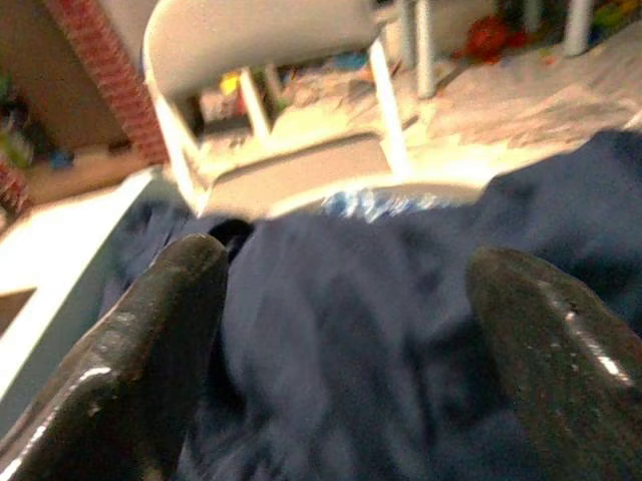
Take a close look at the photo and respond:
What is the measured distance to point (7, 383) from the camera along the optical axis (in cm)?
23.1

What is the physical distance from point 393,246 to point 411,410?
0.064 metres

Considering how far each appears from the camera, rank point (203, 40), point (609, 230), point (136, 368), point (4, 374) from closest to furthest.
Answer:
point (136, 368)
point (609, 230)
point (4, 374)
point (203, 40)

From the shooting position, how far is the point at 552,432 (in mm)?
72

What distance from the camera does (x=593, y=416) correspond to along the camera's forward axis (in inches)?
2.47

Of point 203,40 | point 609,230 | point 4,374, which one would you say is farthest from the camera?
point 203,40

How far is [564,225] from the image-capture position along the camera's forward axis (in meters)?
0.136

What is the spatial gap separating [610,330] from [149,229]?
32.6 centimetres

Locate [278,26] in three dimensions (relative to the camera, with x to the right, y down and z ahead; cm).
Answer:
(-8.4, -39.1, 73.7)

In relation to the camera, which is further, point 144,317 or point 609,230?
point 609,230

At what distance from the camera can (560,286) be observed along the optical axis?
0.236 ft

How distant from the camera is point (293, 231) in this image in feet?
0.687

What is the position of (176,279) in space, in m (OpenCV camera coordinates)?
(-0.027, 0.007, 0.075)

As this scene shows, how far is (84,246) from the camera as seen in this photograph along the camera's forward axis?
1.026 feet

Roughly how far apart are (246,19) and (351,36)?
19.5cm

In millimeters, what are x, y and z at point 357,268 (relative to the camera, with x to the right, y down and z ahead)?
(14, 11, 170)

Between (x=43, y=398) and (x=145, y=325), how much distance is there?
0.016 meters

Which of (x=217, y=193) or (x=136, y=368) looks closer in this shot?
(x=136, y=368)

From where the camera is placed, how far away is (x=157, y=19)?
0.760 meters

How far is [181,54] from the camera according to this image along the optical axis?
2.490 ft

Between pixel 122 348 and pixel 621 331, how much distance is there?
0.251ft

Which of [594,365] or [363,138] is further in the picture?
[363,138]

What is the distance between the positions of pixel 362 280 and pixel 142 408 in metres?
0.113
